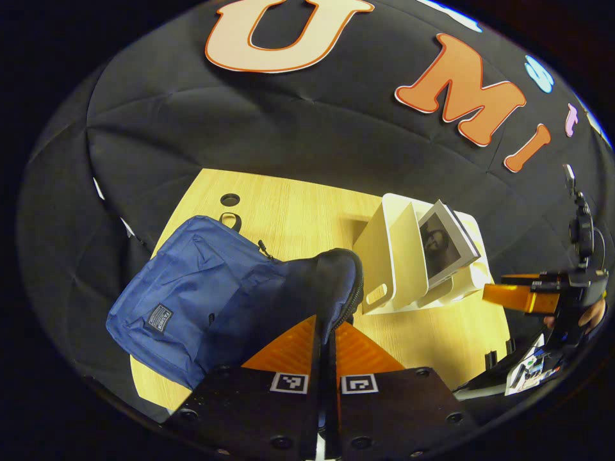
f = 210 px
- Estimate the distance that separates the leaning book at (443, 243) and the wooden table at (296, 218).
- around 38.0 centimeters
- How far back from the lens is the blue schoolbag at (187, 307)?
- around 25.6 centimeters
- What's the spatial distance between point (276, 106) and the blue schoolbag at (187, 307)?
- around 49.4 centimeters
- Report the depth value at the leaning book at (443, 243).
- around 35.3 centimeters
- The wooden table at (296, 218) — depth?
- around 56.4 centimeters
